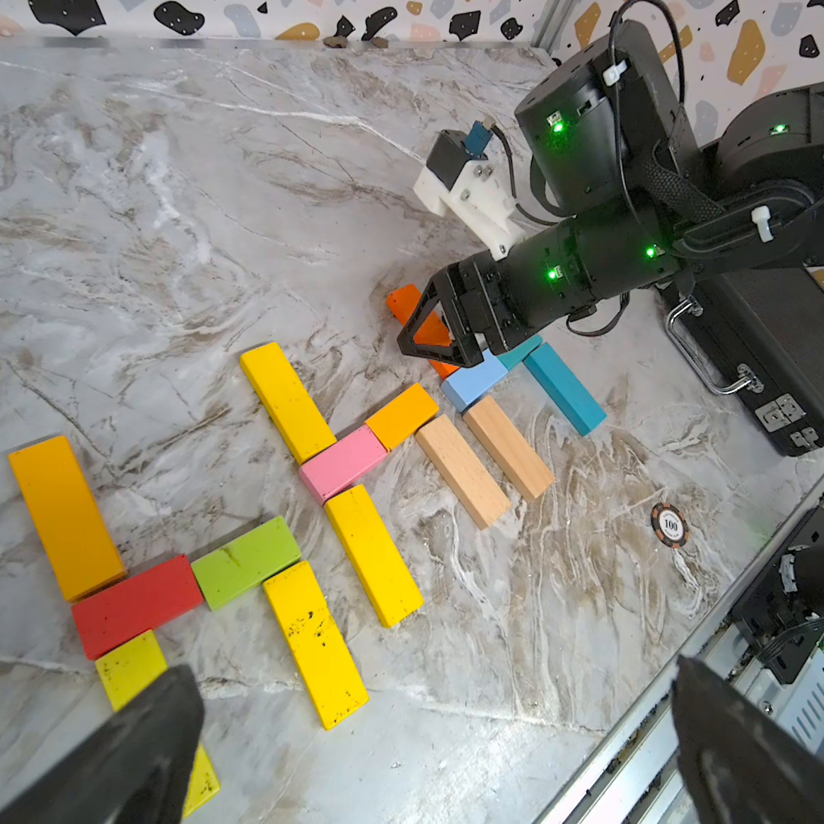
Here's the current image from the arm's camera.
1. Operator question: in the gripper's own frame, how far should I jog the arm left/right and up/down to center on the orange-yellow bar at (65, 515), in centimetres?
21.5 centimetres to the left; 8.5 centimetres down
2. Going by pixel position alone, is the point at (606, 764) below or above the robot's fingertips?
below
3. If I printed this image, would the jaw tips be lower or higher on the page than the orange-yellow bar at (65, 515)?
lower
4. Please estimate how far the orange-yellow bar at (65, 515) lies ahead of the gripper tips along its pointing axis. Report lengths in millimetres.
about 161 millimetres
